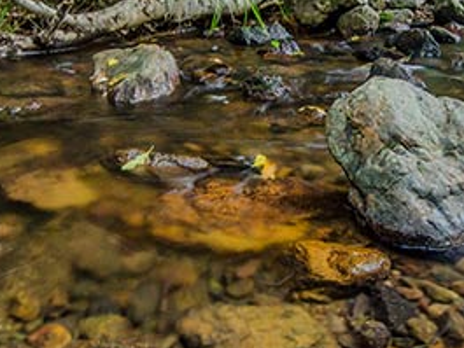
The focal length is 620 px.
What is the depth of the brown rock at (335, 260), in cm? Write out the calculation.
Edges: (293, 257), (391, 269)
Physical size: about 32.5 cm
Size in pixels = sqrt((391 - 293)^2 + (269 - 257)^2) = 99 px
Depth = focal length * physical size / size in pixels = 620 * 32.5 / 99 = 203.5 cm
